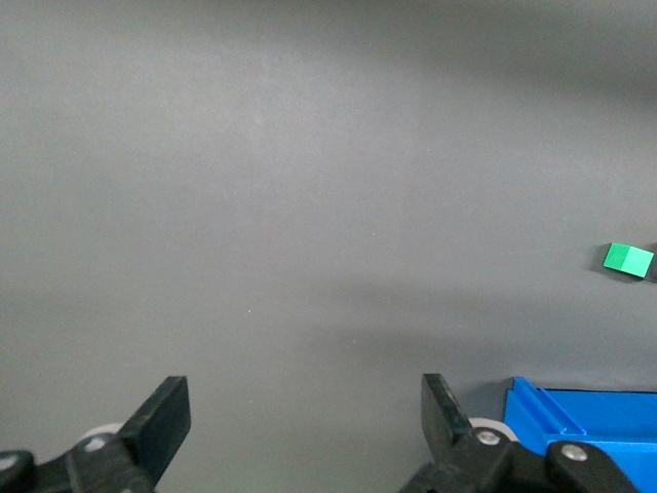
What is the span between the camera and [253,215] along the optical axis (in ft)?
1.83

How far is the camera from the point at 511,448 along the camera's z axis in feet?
0.33

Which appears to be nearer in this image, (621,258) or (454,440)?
(454,440)

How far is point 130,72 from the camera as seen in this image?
526 mm

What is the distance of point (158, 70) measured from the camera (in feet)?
1.73

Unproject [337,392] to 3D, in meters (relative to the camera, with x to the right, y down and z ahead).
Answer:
(0.008, 0.215, 0.601)

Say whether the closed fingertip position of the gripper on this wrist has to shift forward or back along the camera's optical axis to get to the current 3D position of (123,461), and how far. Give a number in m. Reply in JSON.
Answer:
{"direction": "back", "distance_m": 0.068}

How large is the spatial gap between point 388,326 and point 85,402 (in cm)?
47.8

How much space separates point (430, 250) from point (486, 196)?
0.11 metres

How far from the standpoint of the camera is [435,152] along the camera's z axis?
0.54m

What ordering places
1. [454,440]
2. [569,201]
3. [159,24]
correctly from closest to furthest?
[454,440] → [159,24] → [569,201]

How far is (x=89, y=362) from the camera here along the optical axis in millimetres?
595

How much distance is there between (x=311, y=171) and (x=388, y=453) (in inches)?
17.60

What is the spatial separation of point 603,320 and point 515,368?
14.4 centimetres

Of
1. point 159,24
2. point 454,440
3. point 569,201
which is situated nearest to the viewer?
point 454,440

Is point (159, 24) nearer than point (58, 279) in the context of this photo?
Yes

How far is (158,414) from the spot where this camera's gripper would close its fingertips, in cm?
6.0

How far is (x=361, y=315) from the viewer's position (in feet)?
1.91

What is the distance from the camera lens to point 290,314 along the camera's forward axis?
1.906 ft

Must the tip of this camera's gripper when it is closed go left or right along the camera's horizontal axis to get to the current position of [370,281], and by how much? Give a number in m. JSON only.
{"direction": "right", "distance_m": 0.065}

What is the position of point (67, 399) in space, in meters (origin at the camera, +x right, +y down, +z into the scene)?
(-0.407, 0.228, 0.606)

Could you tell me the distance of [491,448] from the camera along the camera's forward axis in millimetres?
100

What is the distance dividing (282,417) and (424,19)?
59.8 cm

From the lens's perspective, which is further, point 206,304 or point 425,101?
point 206,304

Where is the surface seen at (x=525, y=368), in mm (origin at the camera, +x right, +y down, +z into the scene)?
(290, 176, 592)

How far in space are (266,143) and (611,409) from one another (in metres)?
0.60

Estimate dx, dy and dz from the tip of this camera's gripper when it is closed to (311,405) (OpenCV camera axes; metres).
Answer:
(-0.020, 0.173, 0.440)
